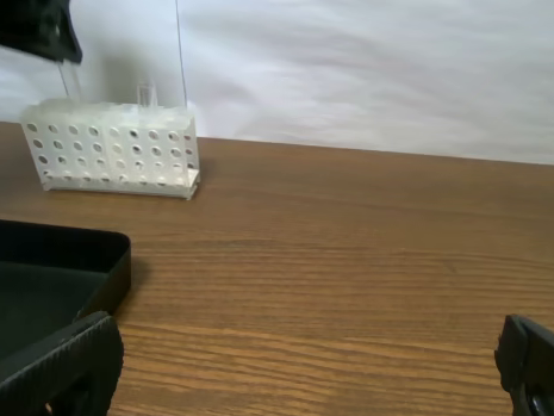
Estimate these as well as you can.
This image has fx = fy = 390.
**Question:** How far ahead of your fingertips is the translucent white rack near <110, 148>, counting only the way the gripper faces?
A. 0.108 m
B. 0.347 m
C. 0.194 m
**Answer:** B.

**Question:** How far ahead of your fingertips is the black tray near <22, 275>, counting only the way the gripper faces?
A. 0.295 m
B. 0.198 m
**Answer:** B.

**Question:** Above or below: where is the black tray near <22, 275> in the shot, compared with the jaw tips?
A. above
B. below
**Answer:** A.

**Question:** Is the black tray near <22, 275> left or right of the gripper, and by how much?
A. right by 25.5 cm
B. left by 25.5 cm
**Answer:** B.

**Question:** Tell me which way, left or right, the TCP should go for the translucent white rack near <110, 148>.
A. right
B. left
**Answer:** B.

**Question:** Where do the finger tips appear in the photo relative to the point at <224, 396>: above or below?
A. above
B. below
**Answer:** A.

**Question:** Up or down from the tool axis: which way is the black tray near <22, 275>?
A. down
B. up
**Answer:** A.

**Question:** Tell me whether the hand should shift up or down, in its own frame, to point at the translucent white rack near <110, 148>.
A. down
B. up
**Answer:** A.

